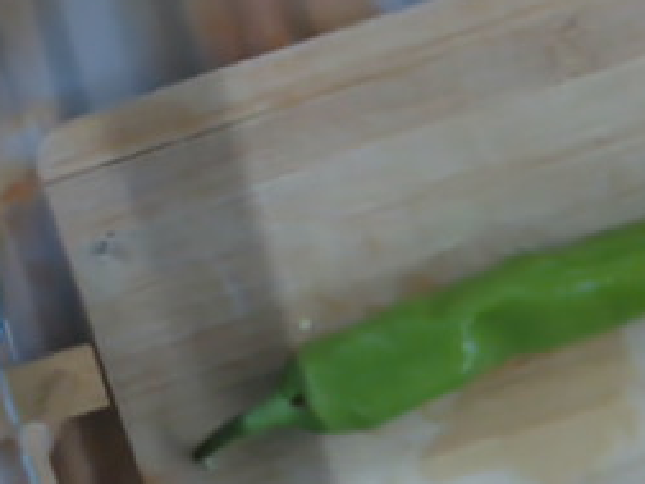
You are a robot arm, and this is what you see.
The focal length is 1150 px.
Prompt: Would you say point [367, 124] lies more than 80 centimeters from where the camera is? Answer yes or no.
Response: no

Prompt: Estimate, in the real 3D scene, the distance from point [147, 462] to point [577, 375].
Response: 14.1 centimeters

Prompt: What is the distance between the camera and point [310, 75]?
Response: 37.7 centimeters

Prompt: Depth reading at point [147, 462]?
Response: 37.1 centimeters

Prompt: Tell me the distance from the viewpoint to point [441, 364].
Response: 35.1 centimeters

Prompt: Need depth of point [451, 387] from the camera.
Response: 35.5 centimeters

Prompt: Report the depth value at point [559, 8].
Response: 38.7 centimeters

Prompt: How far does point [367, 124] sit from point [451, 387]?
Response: 8.8 centimeters

